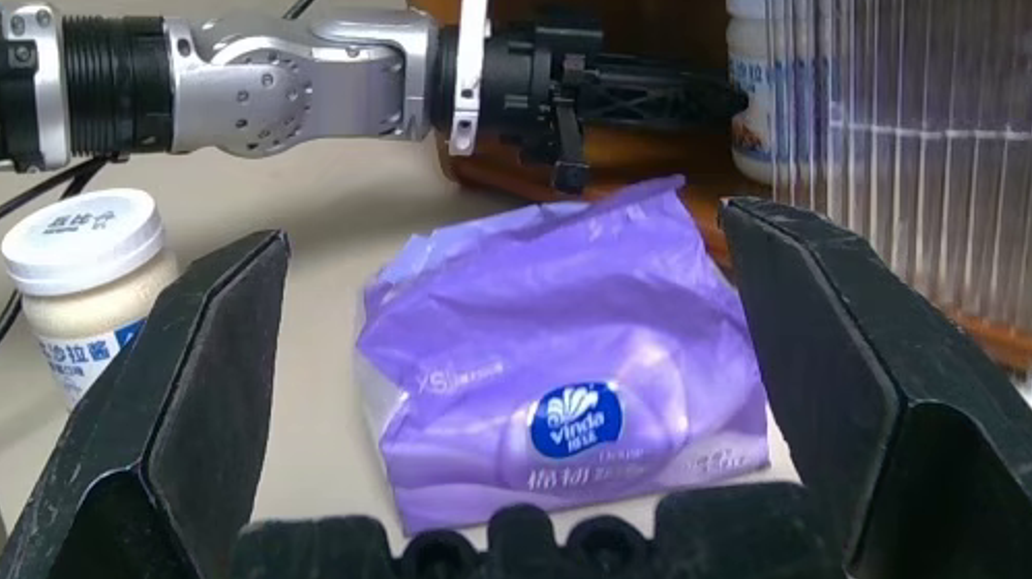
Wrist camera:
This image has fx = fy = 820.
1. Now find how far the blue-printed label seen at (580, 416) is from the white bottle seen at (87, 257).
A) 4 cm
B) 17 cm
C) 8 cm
B)
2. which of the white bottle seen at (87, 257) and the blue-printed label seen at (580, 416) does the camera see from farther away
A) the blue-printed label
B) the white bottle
B)
